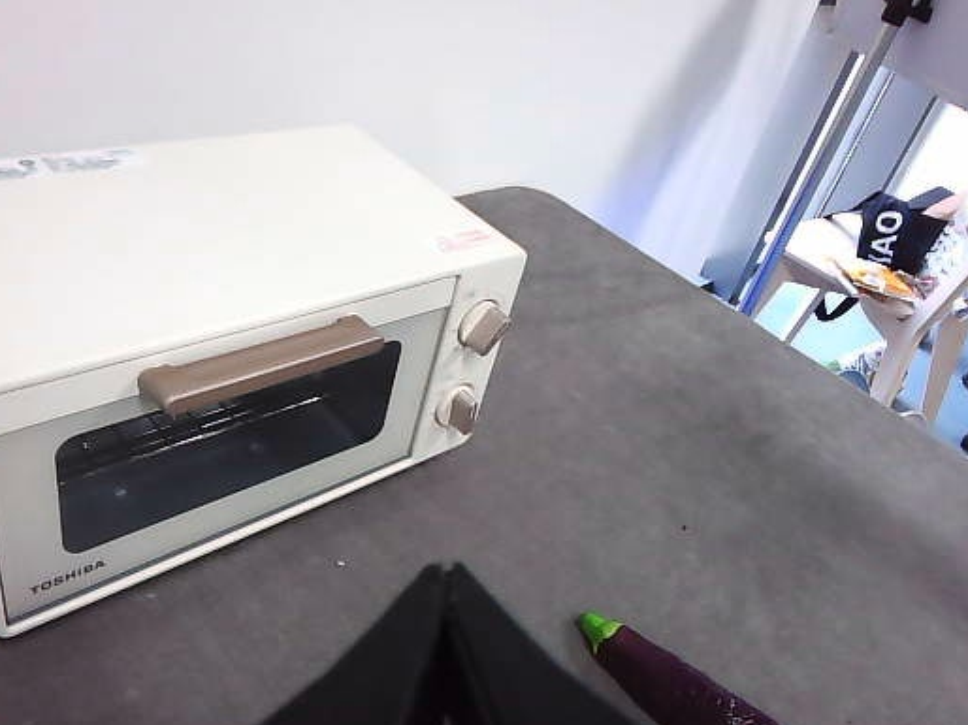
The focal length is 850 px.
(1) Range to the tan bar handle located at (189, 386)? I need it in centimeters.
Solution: 41.5
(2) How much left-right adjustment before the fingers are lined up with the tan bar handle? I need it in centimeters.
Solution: 12.4 left
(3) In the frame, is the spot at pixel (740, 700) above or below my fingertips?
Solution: below
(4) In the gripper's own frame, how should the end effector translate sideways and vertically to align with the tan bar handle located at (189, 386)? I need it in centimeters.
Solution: 12.4 left; 5.9 down
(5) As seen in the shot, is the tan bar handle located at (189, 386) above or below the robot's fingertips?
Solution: above
